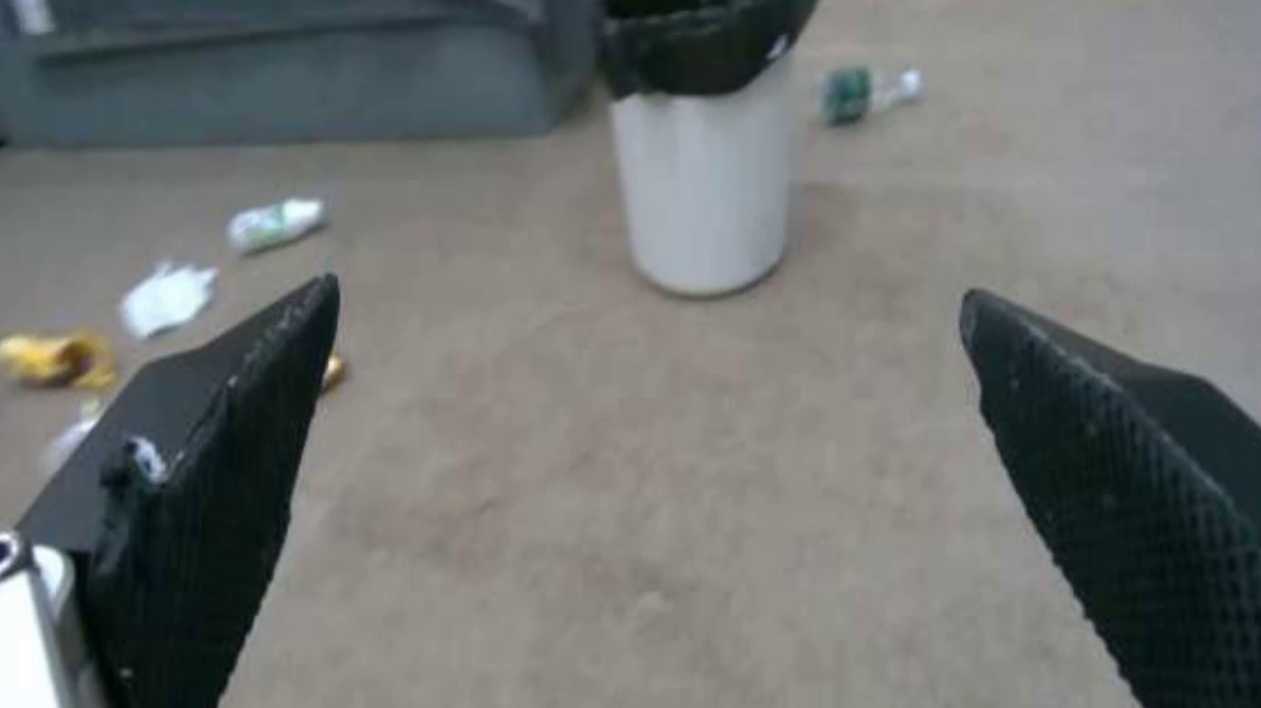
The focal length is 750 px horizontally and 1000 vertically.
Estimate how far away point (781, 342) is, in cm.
82.3
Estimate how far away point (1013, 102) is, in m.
1.127
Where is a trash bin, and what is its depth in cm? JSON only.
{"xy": [698, 23], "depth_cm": 74.8}
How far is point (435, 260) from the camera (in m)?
1.077
